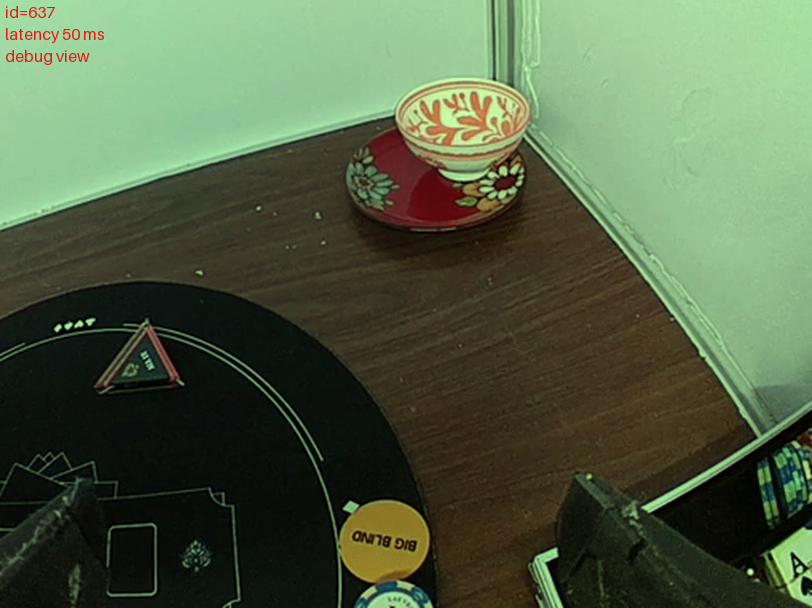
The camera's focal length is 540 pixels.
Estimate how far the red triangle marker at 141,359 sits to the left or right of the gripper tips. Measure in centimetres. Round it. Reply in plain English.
Close to 14 centimetres to the left.

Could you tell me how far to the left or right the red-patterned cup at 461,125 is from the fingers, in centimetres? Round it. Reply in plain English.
12 centimetres to the right.

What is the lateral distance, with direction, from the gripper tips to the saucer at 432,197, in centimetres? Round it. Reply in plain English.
Approximately 9 centimetres to the right.

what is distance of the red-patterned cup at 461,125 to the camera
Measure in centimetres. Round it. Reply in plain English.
Looks like 49 centimetres.

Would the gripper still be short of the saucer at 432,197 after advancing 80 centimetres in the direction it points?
no

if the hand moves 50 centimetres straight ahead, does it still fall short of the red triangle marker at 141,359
no

